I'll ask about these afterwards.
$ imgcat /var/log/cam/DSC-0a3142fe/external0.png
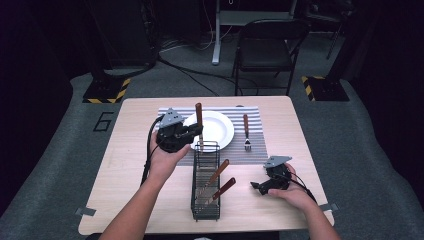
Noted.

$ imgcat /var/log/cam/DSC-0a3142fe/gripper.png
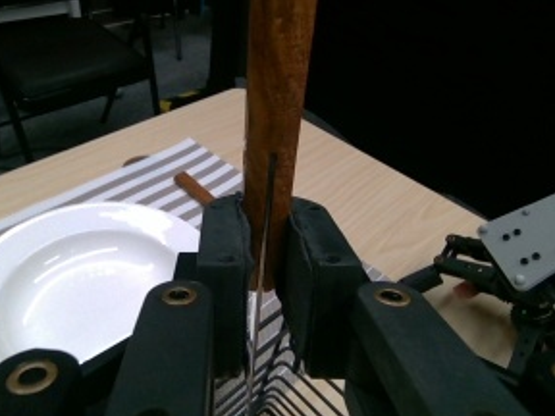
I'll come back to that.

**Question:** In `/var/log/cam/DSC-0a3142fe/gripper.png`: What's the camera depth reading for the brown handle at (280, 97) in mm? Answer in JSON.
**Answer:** {"estimate_mm": 81}

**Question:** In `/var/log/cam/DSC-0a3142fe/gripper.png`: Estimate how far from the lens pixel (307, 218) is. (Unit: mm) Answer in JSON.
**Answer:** {"estimate_mm": 97}

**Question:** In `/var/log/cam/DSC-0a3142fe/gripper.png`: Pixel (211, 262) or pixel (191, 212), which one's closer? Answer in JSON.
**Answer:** {"estimate": "pixel (211, 262)"}

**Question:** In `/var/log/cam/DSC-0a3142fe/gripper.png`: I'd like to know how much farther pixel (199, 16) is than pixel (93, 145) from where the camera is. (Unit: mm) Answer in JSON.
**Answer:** {"estimate_mm": 2045}

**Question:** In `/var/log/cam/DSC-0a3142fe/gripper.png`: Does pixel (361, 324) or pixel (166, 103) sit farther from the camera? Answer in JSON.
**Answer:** {"estimate": "pixel (166, 103)"}

